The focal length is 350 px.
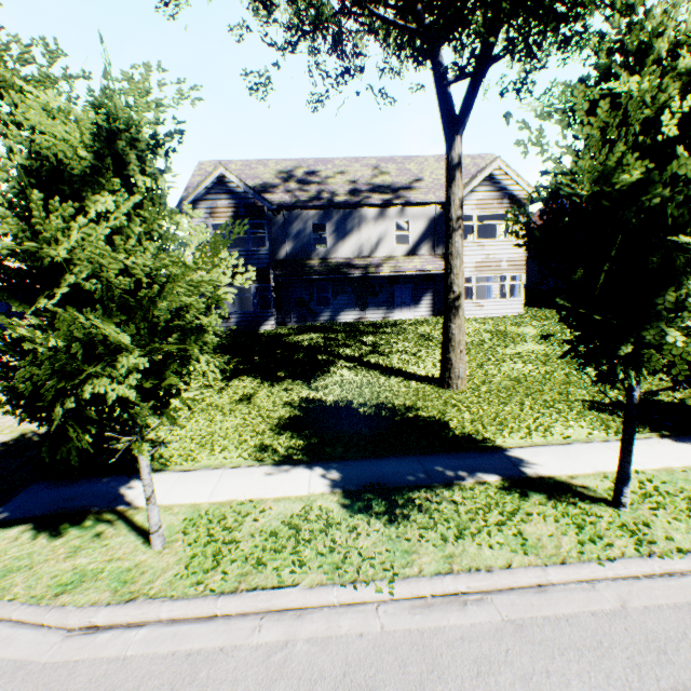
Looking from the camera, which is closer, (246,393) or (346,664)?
(346,664)

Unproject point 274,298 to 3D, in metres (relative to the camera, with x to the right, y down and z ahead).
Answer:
(-4.31, -2.87, 21.08)

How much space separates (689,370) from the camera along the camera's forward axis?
4719 mm

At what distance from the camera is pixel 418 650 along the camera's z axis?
352cm

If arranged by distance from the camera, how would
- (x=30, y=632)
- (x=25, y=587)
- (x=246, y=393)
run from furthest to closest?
(x=246, y=393)
(x=25, y=587)
(x=30, y=632)

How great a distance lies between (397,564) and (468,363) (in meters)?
9.67

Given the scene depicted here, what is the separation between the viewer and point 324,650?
3.56 meters

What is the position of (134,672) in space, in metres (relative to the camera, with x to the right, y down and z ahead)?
(-2.10, 3.25, 3.44)

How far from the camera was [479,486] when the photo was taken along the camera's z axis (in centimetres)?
609

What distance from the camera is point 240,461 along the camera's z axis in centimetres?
746

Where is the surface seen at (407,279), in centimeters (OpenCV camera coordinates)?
(385, -412, 2144)

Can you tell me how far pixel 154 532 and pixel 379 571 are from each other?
3178mm

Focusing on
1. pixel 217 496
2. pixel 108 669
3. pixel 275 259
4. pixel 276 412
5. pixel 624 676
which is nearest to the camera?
pixel 624 676

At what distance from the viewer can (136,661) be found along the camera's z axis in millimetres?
3539

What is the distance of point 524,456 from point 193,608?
629 centimetres

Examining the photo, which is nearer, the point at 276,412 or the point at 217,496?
the point at 217,496

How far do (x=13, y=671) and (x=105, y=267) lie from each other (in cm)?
423

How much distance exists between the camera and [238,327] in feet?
66.1

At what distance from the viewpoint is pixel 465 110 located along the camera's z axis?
386 inches

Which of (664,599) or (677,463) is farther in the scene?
(677,463)

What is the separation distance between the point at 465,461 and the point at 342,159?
23.7 meters

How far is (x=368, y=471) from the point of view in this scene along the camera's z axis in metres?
6.77

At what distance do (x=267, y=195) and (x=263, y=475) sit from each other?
18.5 m
